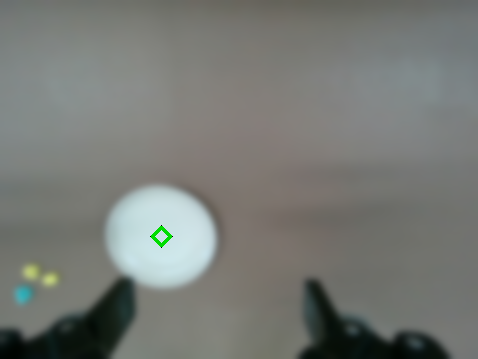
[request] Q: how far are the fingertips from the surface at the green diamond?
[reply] around 41.3 cm
